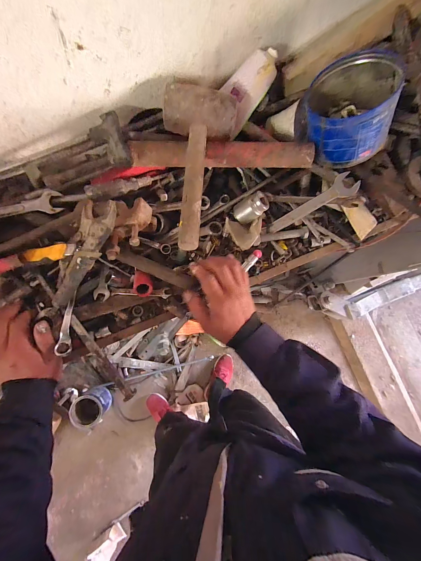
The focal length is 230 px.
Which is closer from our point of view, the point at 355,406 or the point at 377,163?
the point at 355,406

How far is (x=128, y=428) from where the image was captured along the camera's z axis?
1.321 metres

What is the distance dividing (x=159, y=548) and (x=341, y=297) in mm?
1303

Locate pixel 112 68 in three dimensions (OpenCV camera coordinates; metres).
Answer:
(-0.140, -0.303, 0.333)

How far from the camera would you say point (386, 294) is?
1.383 metres

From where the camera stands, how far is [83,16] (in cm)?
26.9

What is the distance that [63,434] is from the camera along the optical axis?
1249 mm

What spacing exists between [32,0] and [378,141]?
0.493m

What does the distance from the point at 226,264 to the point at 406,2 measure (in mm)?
534

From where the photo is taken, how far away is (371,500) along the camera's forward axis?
21.6 centimetres

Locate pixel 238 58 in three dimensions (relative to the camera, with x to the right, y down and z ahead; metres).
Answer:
(0.048, -0.373, 0.392)

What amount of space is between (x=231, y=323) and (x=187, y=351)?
1.068m

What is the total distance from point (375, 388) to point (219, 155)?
1634 mm

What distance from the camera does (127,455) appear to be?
4.259 feet

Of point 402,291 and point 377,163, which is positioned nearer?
point 377,163

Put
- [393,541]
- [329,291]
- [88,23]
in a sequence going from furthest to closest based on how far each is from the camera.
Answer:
[329,291] > [88,23] > [393,541]

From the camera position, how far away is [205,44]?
35.3 cm

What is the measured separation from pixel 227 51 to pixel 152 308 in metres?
0.455

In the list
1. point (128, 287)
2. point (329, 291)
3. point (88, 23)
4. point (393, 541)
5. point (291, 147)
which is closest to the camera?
point (393, 541)

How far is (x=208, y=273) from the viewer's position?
391 mm

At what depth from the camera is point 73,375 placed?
132.3 cm

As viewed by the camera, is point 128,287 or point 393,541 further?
point 128,287

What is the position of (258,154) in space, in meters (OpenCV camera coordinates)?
(0.082, -0.215, 0.400)
